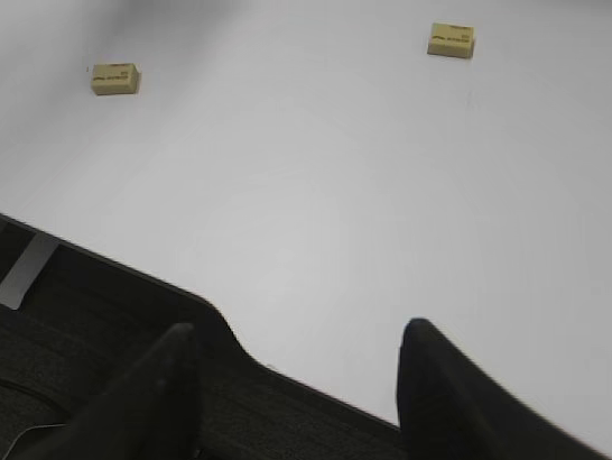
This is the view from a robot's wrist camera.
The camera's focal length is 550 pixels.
How far should the hand move laterally to line up with the yellow eraser at column 450, row 39? Reply in plain English. Relative to the jaws, the side-to-side position of the yellow eraser at column 450, row 39 is 4.7 in to the right.
Going 20 in along the direction the fingers point: short of the yellow eraser at column 450, row 39 still? No
From the gripper's perspective, how far above or below its aim is the yellow eraser at column 450, row 39? Reply in plain English. The TCP, moving up or down in the tool frame to center on the yellow eraser at column 450, row 39, needs to go 1.7 in up.
